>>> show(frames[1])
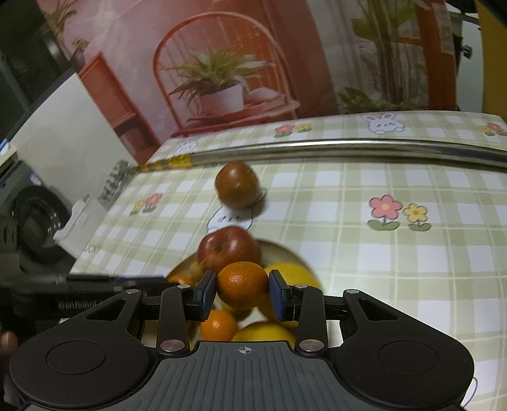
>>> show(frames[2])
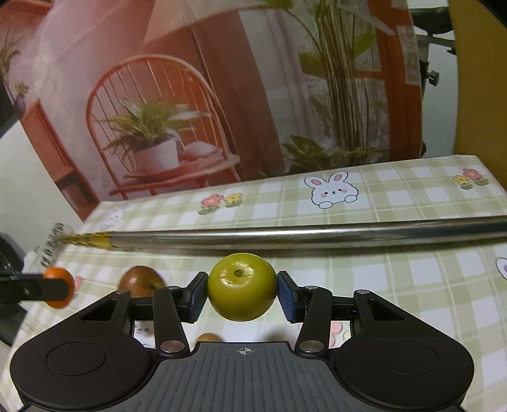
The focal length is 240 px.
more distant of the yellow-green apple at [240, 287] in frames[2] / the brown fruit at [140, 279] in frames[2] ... The brown fruit.
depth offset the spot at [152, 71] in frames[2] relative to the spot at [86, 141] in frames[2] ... -5.5 inches.
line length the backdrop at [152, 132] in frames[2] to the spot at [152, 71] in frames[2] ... 6.7 inches.
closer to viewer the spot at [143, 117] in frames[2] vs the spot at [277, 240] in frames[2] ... The spot at [277, 240] in frames[2].
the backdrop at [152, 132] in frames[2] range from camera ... 22.4 inches.
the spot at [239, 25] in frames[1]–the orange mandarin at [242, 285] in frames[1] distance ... 25.3 inches.
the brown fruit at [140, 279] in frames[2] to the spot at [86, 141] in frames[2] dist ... 23.6 inches.
